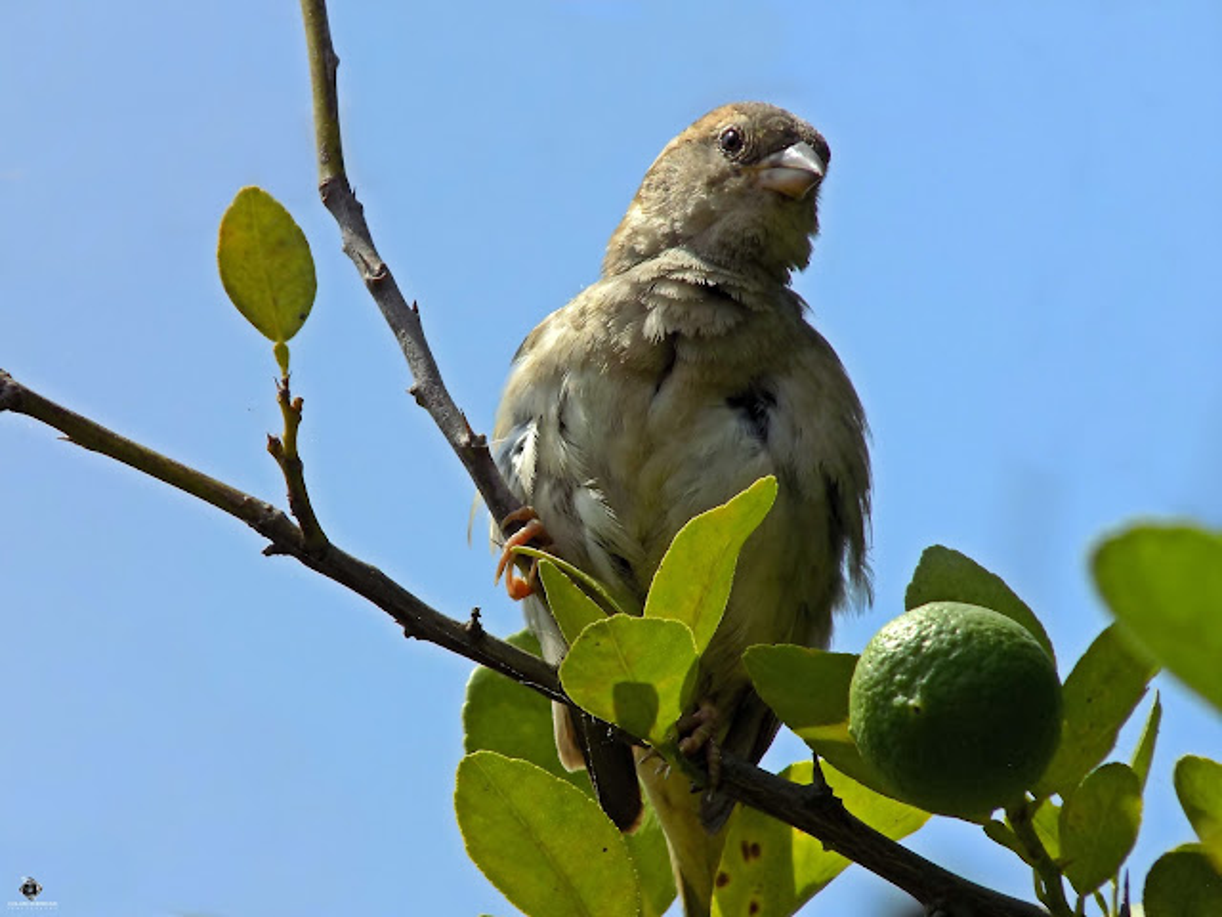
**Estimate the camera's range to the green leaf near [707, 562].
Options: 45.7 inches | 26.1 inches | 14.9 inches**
14.9 inches

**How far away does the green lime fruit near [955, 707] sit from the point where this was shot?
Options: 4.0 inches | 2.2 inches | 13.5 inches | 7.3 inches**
13.5 inches

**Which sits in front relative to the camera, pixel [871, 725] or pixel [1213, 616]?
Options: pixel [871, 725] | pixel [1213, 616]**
pixel [1213, 616]

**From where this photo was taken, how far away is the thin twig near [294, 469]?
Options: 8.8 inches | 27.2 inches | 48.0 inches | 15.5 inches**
15.5 inches

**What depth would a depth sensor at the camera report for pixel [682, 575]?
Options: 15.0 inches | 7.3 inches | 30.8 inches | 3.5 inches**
15.0 inches

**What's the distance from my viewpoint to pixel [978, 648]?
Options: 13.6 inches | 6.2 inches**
13.6 inches

